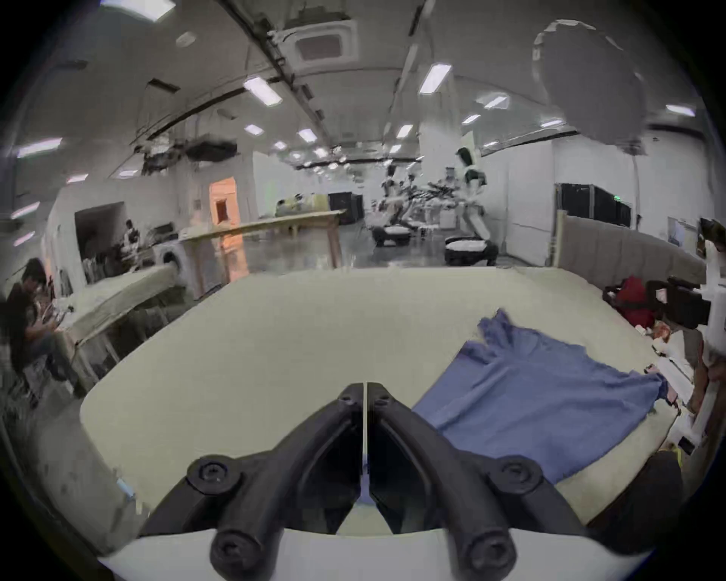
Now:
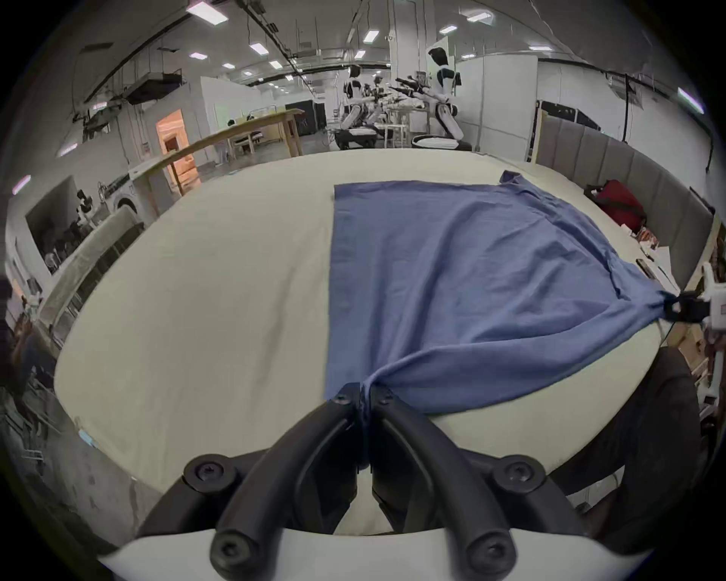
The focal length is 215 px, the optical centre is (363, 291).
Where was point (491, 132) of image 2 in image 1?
[516, 227]
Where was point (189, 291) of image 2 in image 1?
[247, 419]
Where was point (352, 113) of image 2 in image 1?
[388, 211]
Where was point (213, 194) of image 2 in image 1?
[260, 297]
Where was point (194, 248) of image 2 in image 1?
[246, 367]
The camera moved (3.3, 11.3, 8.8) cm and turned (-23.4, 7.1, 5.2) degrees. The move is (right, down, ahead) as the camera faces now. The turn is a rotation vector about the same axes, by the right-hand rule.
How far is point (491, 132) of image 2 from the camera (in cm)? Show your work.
Same point in image 1: (516, 227)
Lens distortion: too large to triangulate
Depth by eye ≈ 214.2 cm
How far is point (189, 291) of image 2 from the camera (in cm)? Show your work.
Same point in image 1: (247, 419)
Lens distortion: too large to triangulate
Depth by eye ≈ 25.7 cm
